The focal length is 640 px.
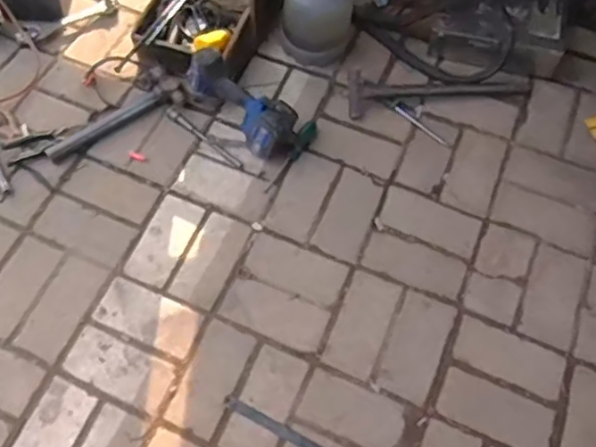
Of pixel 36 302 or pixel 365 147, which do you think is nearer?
pixel 36 302

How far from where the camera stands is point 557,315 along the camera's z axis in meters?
1.168

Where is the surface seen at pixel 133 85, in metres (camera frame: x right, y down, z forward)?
(-0.353, -0.296, 1.331)

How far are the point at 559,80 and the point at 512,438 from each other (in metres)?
0.749

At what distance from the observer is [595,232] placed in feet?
4.102

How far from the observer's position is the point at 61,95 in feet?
4.260

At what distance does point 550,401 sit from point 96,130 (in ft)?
3.187

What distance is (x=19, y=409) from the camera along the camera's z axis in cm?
103.3

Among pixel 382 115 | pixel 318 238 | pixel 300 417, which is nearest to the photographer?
pixel 300 417

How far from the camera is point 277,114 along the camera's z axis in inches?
47.45

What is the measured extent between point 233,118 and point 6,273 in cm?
53.6

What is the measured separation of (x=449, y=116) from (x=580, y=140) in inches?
10.24

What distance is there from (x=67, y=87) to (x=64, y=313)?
49.5 centimetres

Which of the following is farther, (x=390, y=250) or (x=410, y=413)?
(x=390, y=250)

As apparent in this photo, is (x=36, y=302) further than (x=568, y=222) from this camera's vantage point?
No

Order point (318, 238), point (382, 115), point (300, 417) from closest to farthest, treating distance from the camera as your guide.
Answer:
point (300, 417) < point (318, 238) < point (382, 115)

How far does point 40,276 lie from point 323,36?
2.435 ft

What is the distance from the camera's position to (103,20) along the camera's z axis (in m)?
1.408

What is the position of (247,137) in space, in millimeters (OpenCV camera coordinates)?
(-100, -169, 1248)

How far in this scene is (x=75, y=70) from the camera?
1333 mm

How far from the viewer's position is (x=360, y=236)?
1218 mm

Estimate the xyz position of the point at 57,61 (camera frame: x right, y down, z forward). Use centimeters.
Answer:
(-52.5, -35.5, 134.3)

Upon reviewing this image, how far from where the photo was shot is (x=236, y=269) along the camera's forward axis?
1.174 meters
